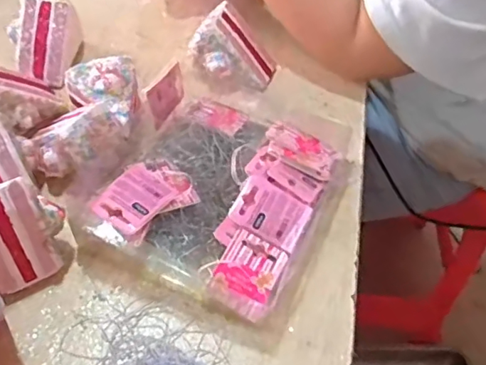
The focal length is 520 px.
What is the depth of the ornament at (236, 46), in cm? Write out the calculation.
Opposite edges: (204, 19), (264, 91)
Real size ≈ 9.5 cm
Apparent size = √((264 − 204)² + (91 − 19)²) = 94 px
Distance = focal length × real size / apparent size = 520 × 9.5 / 94 = 52.6 cm
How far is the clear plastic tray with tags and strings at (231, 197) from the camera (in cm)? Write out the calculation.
Opposite edges: (306, 115), (207, 301)
Real size ≈ 17.9 cm
Apparent size = √((306 − 207)² + (301 − 115)²) = 211 px
Distance = focal length × real size / apparent size = 520 × 17.9 / 211 = 44.1 cm
